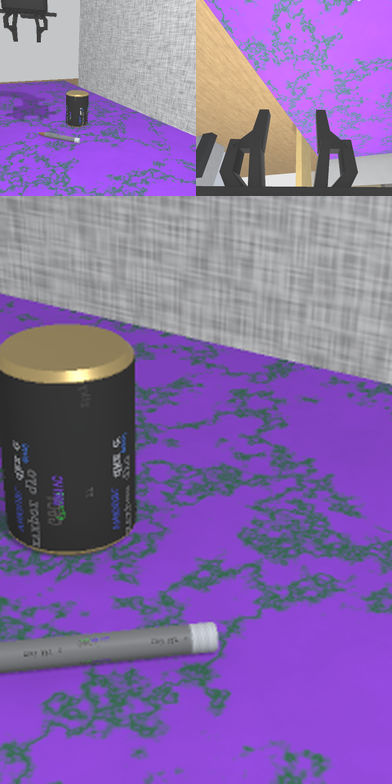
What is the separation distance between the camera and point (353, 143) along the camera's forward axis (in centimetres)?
84.8

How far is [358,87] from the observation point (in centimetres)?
47.7

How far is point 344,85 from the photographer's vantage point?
18.51 inches

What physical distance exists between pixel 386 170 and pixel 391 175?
0.103 ft

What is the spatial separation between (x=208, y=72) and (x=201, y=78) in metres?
0.125

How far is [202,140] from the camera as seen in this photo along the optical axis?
7.501 feet

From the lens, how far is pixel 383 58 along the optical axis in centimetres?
38.5

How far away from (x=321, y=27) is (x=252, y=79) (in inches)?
46.48

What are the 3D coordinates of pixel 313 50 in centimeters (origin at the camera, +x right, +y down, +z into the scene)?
(5.2, -12.1, 37.6)

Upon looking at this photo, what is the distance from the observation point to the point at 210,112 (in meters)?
1.894

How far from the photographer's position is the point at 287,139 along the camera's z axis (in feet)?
8.157

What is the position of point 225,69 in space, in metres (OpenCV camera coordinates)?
(-0.592, -0.249, 1.334)

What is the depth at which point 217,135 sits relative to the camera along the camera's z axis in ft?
7.940

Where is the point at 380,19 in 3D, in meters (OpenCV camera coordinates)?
(0.189, -0.171, 0.308)

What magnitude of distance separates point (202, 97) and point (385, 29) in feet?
5.886

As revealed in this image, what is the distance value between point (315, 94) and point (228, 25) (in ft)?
1.049

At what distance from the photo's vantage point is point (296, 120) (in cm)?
65.2
